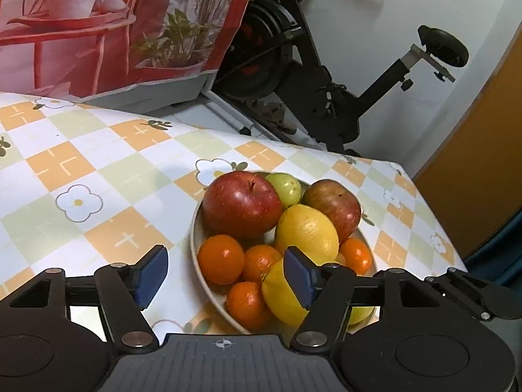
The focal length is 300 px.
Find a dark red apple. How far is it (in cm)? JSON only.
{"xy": [242, 206], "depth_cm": 22.9}
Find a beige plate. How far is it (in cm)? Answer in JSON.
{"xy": [215, 292], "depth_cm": 21.2}
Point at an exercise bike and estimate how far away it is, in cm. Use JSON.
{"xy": [260, 66], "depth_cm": 120.2}
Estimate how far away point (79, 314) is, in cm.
17.4
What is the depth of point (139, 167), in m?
0.298
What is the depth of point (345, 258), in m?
0.267
